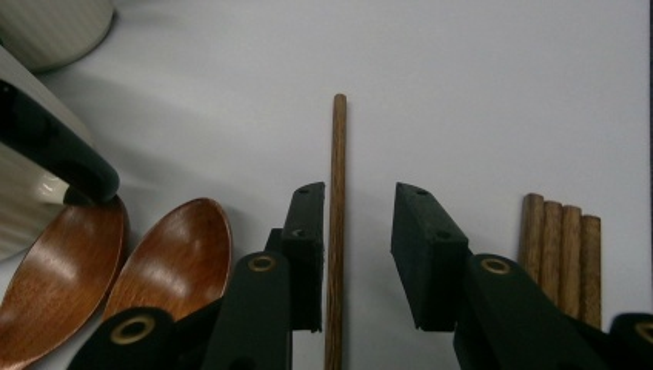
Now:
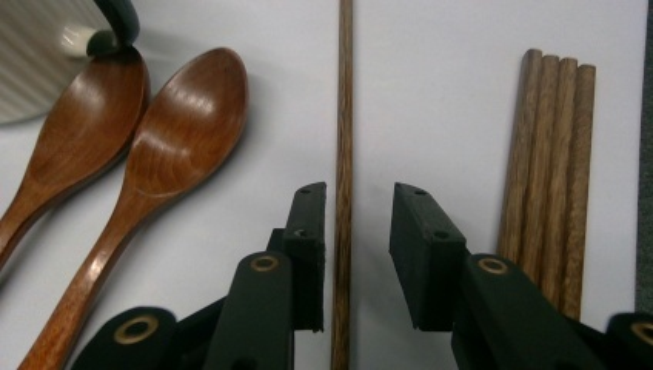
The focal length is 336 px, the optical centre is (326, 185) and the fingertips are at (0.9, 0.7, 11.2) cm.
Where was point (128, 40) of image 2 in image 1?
[107, 195]
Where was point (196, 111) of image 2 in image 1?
[177, 265]
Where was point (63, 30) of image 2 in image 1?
[39, 181]
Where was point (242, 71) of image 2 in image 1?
[224, 219]
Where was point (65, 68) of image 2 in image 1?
[40, 213]
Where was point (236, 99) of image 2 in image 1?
[221, 253]
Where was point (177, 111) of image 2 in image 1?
[158, 264]
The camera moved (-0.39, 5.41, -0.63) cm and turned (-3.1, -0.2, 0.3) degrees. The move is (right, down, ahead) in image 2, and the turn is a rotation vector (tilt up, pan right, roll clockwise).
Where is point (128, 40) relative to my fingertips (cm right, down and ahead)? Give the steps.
In image 1: (107, 195)
Lens distortion: small
Corrected for the turn = (107, 195) rotated by (3.1, 0.2, -0.3) degrees = (109, 178)
Shift in y = 178 - 40 = 138 px
Pixels from centre = 178 - 185 = -7 px
Depth = (focal length * move down - pixels from centre * move ahead) / shift = (336 * 5.41 - (-7) * (-0.63)) / 138 = (1817.76 - 4.41) / 138 = 1813.35 / 138 = 13.1 cm
Right of the camera = (x - centre x) * depth / focal length = (128 - 326) * 13.1 / 336 = -7.7 cm
Down from the camera = (y - centre y) * depth / focal length = (40 - 185) * 13.1 / 336 = -5.7 cm
Offset = (right, down, depth) - fingertips = (-7.7, -5.7, 13.1) - (0.9, 0.7, 11.2) = (-8.6, -6.4, 1.9) cm
Between the fingers? no
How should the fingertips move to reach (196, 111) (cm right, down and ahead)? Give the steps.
In image 1: (177, 265)
Lens distortion: small
Corrected for the turn = (177, 265) rotated by (3.1, 0.2, -0.3) degrees = (180, 247)
Shift in y = 247 - 111 = 136 px
Pixels from centre = 247 - 185 = 62 px
Depth = (focal length * move down - pixels from centre * move ahead) / shift = (336 * 5.41 - 62 * (-0.63)) / 136 = (1817.76 - (-39.06)) / 136 = 1856.82 / 136 = 13.7 cm
Right of the camera = (x - centre x) * depth / focal length = (196 - 326) * 13.7 / 336 = -5.3 cm
Down from the camera = (y - centre y) * depth / focal length = (111 - 185) * 13.7 / 336 = -3.0 cm
Offset = (right, down, depth) - fingertips = (-5.3, -3.0, 13.7) - (0.9, 0.7, 11.2) = (-6.2, -3.7, 2.5) cm
Between the fingers? no
